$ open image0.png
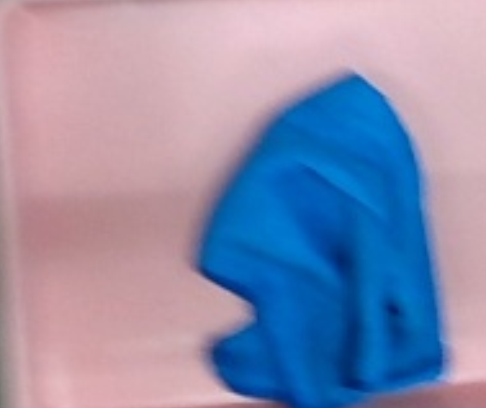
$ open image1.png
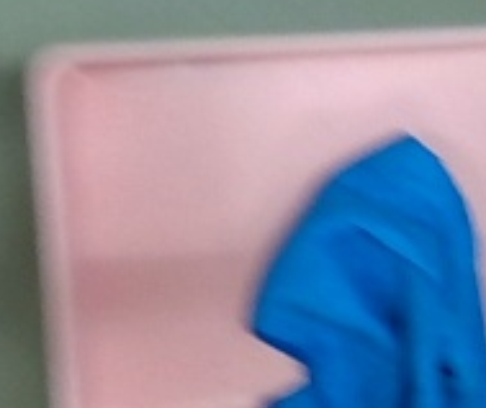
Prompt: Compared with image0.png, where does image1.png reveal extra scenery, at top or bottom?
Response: top

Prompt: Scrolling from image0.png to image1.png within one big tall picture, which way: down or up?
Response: up

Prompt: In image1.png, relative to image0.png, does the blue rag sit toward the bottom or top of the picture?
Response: bottom

